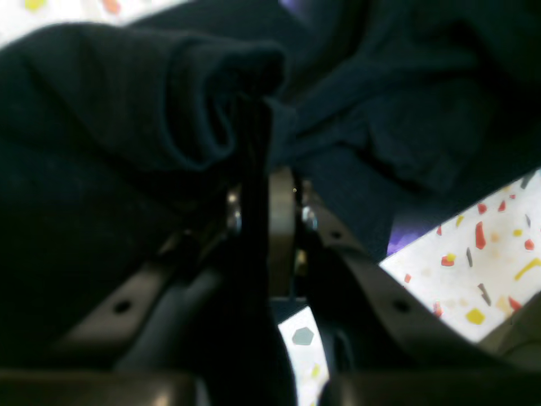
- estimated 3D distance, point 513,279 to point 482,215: 6.1 cm.
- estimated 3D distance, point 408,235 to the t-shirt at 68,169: 21.0 cm.
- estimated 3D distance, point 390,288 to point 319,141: 13.1 cm.
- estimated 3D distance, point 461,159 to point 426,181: 3.5 cm.
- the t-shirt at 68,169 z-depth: 14.1 cm.
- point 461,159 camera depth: 21.9 cm.
